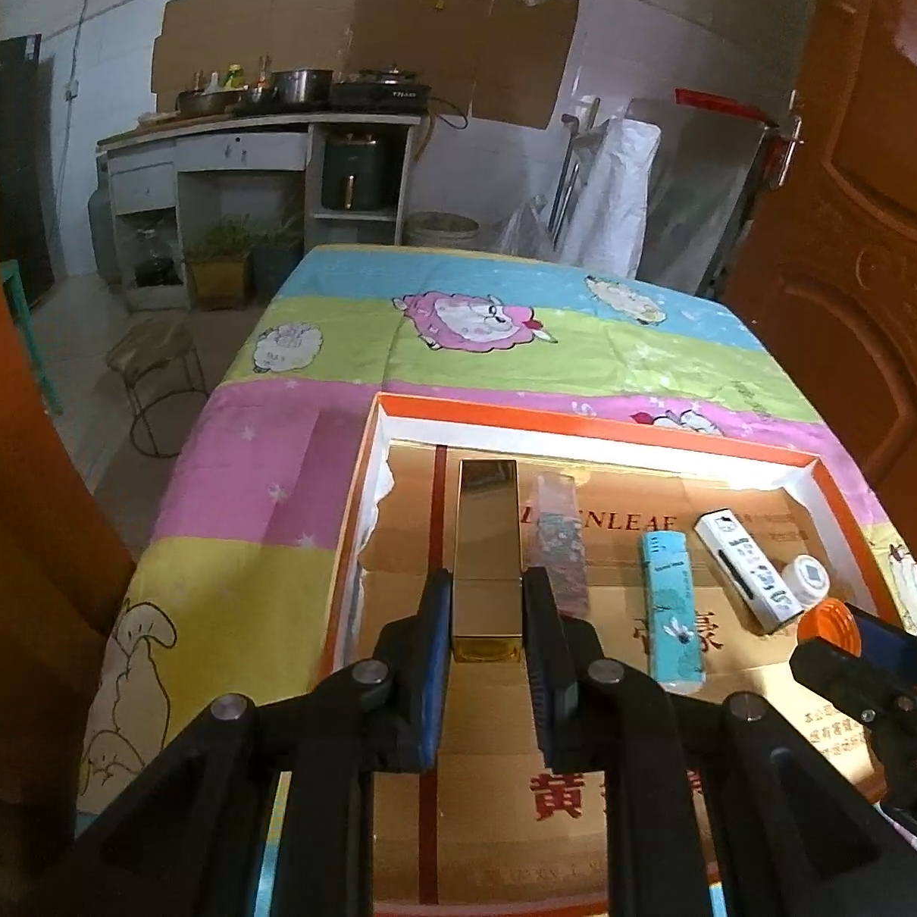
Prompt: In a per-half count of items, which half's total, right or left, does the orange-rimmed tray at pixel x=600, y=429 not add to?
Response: left

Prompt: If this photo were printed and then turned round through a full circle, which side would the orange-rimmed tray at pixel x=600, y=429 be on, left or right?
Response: right

